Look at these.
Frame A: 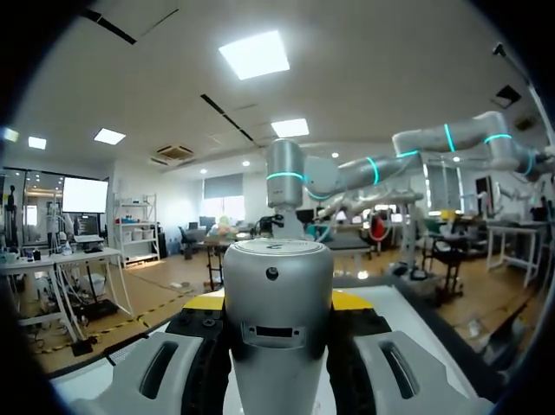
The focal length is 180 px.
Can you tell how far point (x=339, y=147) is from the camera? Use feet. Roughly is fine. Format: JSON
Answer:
{"answer_ft": 12}
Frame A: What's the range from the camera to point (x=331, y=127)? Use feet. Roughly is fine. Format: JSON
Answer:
{"answer_ft": 10}
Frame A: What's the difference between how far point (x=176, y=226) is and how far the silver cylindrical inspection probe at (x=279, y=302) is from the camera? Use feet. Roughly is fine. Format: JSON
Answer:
{"answer_ft": 16}
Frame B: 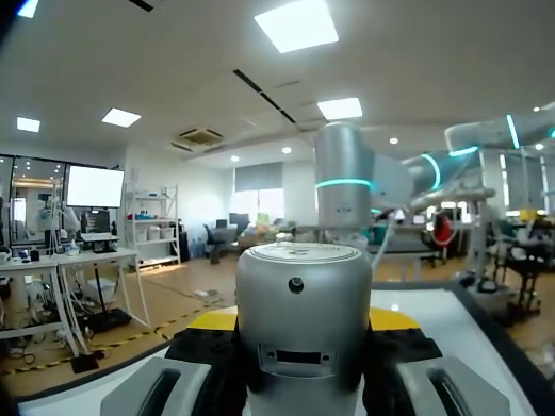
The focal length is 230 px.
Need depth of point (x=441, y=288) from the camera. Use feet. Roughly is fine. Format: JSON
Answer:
{"answer_ft": 2}
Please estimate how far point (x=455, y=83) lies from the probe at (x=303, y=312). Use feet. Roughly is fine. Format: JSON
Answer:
{"answer_ft": 11}
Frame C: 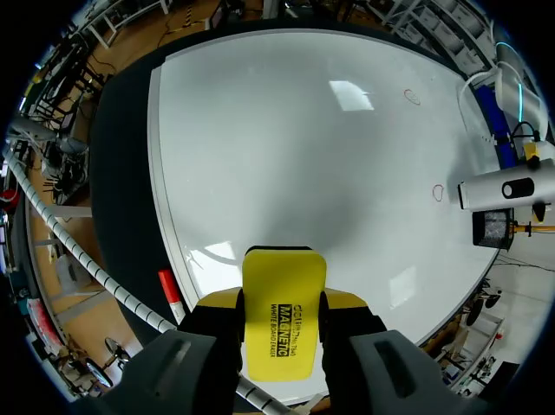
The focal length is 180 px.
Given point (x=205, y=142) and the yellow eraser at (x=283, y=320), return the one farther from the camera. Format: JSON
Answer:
{"answer": "point (x=205, y=142)"}
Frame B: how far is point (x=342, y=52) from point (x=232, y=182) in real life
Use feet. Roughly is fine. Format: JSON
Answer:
{"answer_ft": 17}
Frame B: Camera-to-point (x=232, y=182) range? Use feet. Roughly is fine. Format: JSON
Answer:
{"answer_ft": 21}
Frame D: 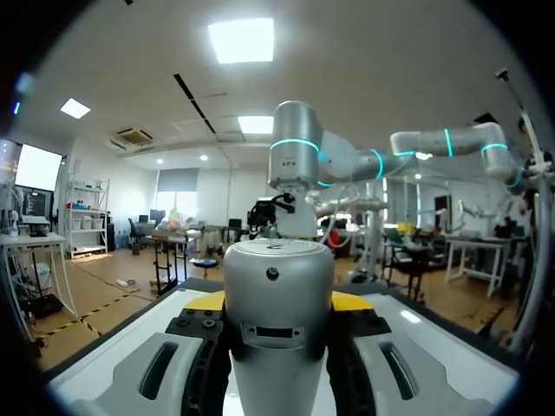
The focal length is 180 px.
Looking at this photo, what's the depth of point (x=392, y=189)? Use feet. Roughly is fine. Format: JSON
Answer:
{"answer_ft": 15}
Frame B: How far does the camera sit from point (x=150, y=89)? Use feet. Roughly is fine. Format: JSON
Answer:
{"answer_ft": 8}
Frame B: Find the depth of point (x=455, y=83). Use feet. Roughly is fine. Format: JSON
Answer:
{"answer_ft": 6}
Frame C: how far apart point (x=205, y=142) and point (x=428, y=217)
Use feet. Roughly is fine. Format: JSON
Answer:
{"answer_ft": 1}
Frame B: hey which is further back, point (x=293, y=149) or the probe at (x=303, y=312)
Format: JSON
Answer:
{"answer": "point (x=293, y=149)"}
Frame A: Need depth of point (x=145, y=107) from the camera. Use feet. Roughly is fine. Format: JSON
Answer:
{"answer_ft": 6}
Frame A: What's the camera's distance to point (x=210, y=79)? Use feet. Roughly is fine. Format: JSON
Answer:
{"answer_ft": 5}
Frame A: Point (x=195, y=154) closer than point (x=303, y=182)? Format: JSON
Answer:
{"answer": false}
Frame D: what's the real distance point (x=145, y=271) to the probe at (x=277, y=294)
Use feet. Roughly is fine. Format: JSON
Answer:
{"answer_ft": 11}
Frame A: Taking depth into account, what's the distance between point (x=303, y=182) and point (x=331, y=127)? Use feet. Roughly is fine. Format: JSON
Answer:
{"answer_ft": 10}
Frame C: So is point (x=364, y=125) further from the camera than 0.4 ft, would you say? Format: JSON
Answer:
{"answer": true}
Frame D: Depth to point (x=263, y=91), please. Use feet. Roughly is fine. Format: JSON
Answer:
{"answer_ft": 7}
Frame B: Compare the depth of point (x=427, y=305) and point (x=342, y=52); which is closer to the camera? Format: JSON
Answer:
{"answer": "point (x=427, y=305)"}
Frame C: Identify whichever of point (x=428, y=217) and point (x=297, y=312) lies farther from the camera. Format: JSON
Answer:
{"answer": "point (x=428, y=217)"}
